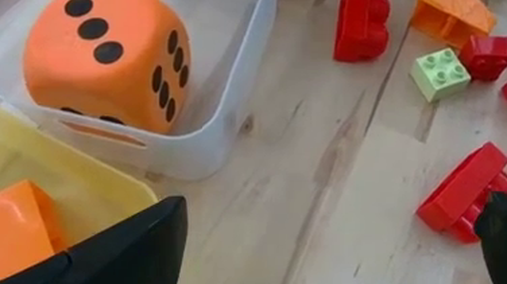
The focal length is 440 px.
After rotating the image a quarter turn to the right, would the orange die located at <107, 46> sit above or below the orange block located at <452, 16>?
1. below 2. above
2. above
If the picture were rotated 270 degrees clockwise, would the orange block located at <452, 16> appear below or above the red block located at <364, 6>?
1. above 2. below
1. above
Looking at a transparency of this image from the side where it reads correctly, is the light green block located at <440, 73> to the left or right?
1. right 2. left
1. right
If the gripper drifted off the orange die located at <107, 46> and ended up over the light green block located at <440, 73>, which way did it drift, left or right?
1. left 2. right
2. right
When sorting by increasing size, is it an error if the orange die located at <107, 46> comes earlier than the light green block located at <440, 73>?
1. yes 2. no
1. yes
Scanning the photo from top to bottom, which of the red block located at <364, 6> or the light green block located at <440, 73> would you reach first?
1. the light green block 2. the red block
2. the red block
